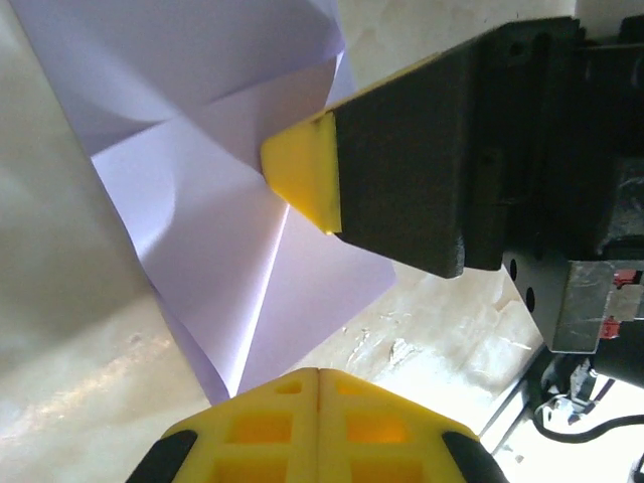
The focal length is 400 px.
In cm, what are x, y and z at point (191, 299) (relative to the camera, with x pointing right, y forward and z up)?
(-4.0, 12.8, -1.8)

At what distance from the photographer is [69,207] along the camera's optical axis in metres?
0.103

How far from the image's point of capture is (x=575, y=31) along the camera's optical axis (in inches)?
3.37

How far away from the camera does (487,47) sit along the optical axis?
0.090 metres

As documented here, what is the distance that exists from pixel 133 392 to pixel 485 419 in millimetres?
241

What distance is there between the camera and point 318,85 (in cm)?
14.4

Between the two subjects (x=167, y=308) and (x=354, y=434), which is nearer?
(x=354, y=434)

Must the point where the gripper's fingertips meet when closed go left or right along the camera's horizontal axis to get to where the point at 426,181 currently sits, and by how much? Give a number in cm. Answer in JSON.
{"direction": "right", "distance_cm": 2.7}

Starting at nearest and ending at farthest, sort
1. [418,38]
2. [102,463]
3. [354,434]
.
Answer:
1. [354,434]
2. [102,463]
3. [418,38]

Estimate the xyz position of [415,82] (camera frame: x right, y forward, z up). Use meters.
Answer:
(0.023, 0.091, 0.038)

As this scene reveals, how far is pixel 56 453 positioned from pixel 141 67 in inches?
4.35

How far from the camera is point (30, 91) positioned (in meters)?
0.094

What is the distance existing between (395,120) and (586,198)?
0.044 meters

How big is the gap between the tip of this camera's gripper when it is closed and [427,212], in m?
0.052

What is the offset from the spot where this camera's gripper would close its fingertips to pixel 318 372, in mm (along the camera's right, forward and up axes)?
(0, -5, 6)

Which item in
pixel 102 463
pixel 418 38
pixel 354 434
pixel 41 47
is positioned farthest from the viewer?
pixel 418 38

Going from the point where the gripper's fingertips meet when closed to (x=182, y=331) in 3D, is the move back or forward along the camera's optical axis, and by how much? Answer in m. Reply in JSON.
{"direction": "forward", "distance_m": 0.034}

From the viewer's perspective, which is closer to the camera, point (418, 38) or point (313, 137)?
point (313, 137)

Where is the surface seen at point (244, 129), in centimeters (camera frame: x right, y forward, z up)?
(-2.3, 12.9, 3.8)

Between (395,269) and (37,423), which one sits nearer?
(37,423)

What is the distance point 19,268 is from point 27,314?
1.2 cm

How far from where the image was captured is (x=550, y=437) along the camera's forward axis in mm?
295

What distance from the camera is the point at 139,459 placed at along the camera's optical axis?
0.412ft

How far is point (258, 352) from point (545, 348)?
0.876 feet

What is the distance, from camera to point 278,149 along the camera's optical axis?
0.397 feet

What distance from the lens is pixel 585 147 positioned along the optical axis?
0.080m

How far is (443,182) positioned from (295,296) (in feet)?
0.250
